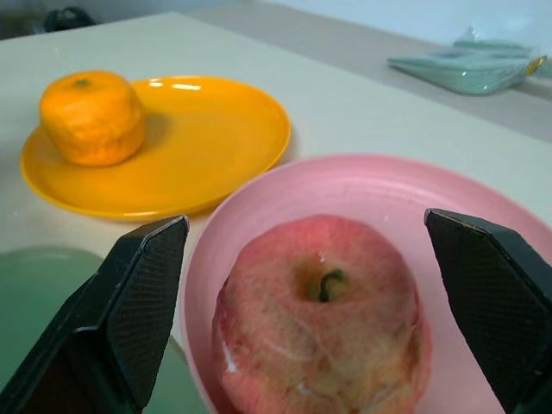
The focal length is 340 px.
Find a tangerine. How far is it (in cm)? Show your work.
Location: (92, 116)
Endpoints: (92, 72), (92, 166)
Span in the image = 166 - 72 = 94 px
Physical span ~ 6.5 cm
Distance from the camera = focal length * physical span / span in the image = 340 * 6.5 / 94 = 23.5 cm
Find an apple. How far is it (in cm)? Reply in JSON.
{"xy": [322, 341], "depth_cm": 9.7}
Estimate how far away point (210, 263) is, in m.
0.170
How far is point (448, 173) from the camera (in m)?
0.209
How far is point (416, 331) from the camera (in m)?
0.103
